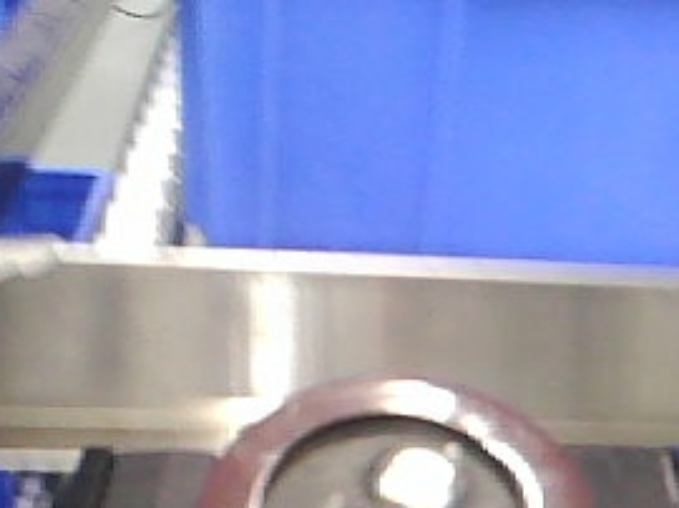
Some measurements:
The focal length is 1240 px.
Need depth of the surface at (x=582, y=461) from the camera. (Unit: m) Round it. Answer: 0.11 metres
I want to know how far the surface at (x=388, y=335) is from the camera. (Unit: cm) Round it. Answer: 49 centimetres
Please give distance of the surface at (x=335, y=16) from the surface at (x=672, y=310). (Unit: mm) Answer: 175 millimetres
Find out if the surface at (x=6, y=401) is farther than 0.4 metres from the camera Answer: Yes
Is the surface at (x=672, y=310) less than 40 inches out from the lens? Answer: Yes
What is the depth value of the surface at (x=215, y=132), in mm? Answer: 496 millimetres
